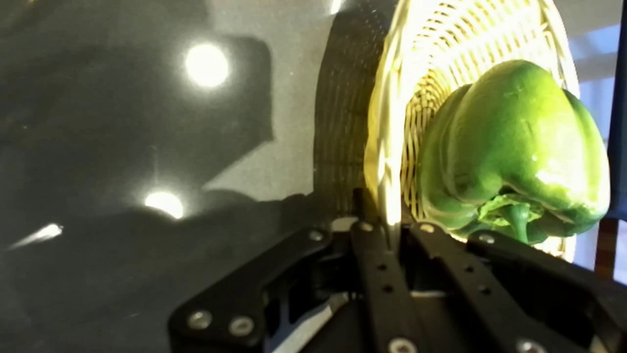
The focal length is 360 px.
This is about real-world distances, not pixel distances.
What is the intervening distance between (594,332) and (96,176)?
0.16m

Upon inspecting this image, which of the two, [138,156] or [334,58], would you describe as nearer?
[138,156]

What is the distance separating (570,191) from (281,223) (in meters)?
0.12

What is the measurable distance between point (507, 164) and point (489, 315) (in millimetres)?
88

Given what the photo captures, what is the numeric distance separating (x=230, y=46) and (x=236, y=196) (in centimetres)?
6.5

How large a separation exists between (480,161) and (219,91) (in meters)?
0.12

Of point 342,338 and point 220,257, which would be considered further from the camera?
point 220,257

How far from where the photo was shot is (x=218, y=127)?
0.15 m

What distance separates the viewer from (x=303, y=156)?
18.0cm

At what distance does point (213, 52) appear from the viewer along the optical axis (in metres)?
0.15

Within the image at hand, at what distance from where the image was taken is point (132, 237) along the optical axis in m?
0.14

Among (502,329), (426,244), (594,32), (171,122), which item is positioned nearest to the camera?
(502,329)

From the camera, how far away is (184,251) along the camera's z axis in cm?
14.7

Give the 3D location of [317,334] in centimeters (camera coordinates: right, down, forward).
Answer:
(0.1, 3.7, 8.5)

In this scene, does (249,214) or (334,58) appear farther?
(334,58)

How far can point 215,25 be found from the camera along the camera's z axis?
0.502ft

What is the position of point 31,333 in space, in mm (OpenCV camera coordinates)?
(-93, 51, 119)

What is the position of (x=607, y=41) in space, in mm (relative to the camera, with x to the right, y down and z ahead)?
(353, -164, 434)

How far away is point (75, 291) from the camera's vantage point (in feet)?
0.41

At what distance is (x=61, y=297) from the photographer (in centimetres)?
12.3

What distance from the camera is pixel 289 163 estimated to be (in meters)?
0.17

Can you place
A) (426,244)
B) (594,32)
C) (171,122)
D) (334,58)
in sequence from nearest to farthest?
1. (426,244)
2. (171,122)
3. (334,58)
4. (594,32)

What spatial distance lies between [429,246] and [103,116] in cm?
12.3
